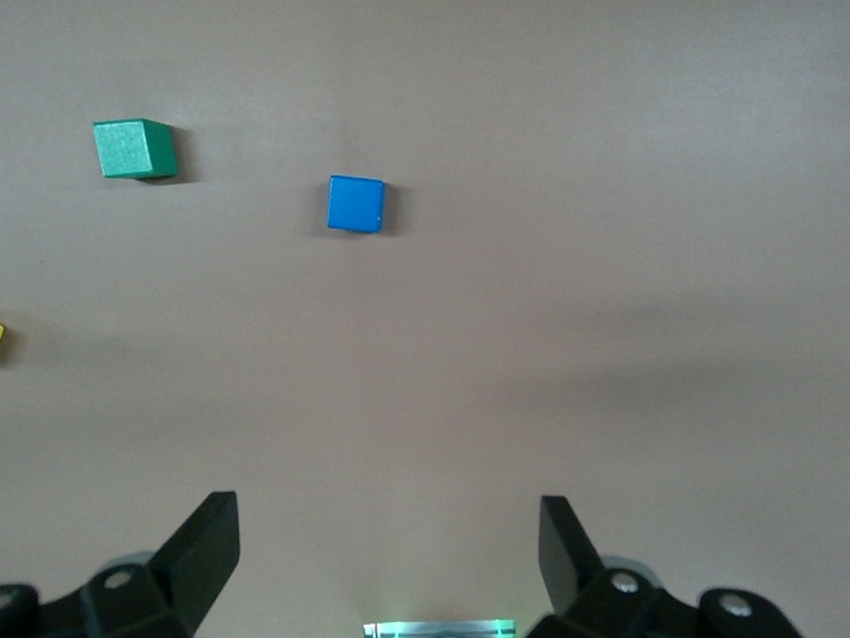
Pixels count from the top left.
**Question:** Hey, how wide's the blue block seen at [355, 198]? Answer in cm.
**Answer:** roughly 5.0 centimeters

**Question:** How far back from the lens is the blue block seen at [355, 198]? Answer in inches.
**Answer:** 19.1 inches or so.

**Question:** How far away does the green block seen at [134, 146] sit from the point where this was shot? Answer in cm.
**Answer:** 47.4 centimeters or so.

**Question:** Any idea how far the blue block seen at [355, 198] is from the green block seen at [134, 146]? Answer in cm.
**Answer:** Straight line: 20.9 centimeters.

